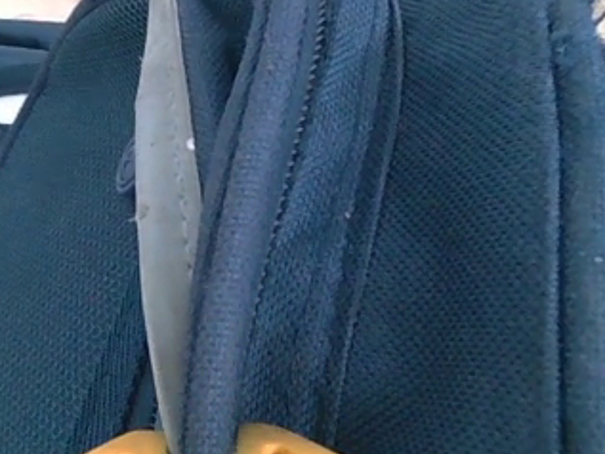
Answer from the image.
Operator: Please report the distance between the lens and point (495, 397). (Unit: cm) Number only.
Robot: 9.2
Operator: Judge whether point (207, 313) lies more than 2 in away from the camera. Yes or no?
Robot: Yes.
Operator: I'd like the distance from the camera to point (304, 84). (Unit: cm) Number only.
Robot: 9.6
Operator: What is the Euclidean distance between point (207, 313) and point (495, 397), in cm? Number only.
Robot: 3.5
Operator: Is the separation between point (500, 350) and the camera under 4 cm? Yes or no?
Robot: No.
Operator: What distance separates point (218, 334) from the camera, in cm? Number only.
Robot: 8.3
